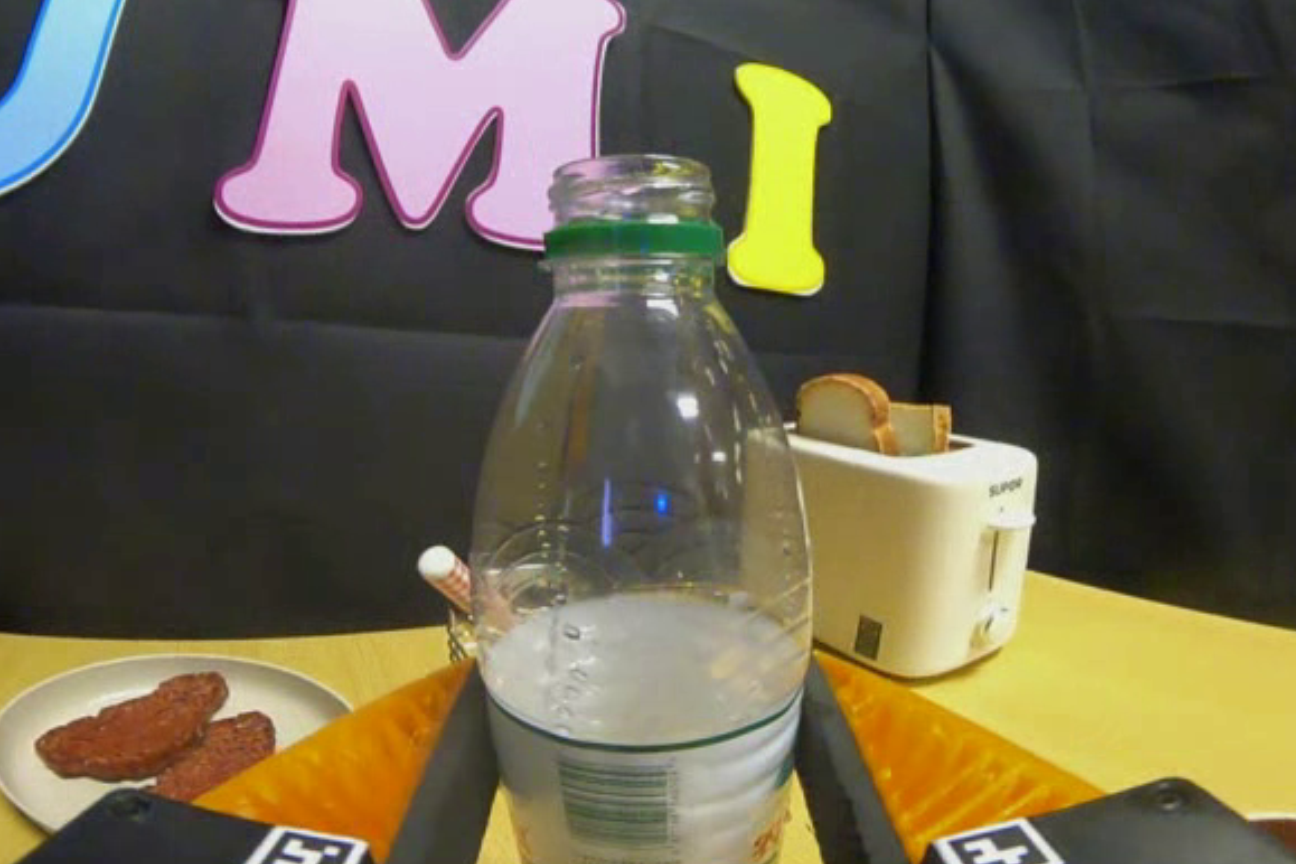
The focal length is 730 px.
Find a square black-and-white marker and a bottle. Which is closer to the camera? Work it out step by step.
Square black-and-white marker: at (992, 856), depth ≈ 6.1 cm
Bottle: at (634, 632), depth ≈ 10.2 cm
Depths: 6.1 < 10.2
Closer to the camera: square black-and-white marker
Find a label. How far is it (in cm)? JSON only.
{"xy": [645, 822], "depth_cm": 10.1}
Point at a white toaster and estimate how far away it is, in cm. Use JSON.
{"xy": [923, 520], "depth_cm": 39.3}
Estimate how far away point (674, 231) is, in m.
0.111
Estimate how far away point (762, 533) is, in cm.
11.0
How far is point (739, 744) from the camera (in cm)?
10.4
